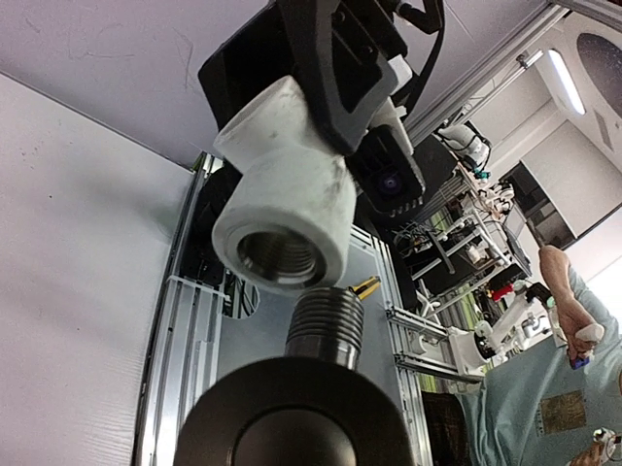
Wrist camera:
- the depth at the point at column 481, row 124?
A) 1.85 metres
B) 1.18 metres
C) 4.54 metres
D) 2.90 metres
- C
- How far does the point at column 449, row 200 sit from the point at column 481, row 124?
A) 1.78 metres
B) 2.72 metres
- B
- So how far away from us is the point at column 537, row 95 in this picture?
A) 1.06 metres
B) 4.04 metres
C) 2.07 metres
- B
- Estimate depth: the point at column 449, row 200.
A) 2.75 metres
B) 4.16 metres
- A
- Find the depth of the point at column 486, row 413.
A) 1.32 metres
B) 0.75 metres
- B
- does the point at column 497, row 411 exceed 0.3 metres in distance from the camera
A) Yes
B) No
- A
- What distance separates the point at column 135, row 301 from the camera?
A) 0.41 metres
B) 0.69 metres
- A
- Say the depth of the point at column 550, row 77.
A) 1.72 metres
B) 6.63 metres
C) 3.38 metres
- C
